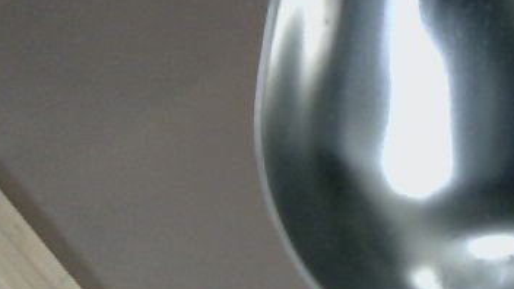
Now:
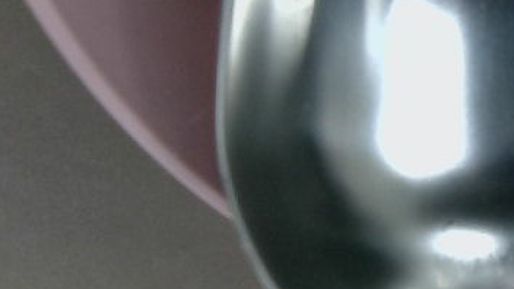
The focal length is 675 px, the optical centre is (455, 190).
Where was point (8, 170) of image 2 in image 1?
out of view
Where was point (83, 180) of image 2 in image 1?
out of view
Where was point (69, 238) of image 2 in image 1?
out of view
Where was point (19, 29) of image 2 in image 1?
out of view
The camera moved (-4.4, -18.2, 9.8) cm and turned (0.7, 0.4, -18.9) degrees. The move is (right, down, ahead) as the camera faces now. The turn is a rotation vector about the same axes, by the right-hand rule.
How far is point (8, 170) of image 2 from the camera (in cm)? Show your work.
Same point in image 1: out of view, so can't triangulate
Estimated depth ≈ 21.5 cm
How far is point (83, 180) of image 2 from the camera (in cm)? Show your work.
Same point in image 1: out of view, so can't triangulate
Estimated depth ≈ 21.7 cm
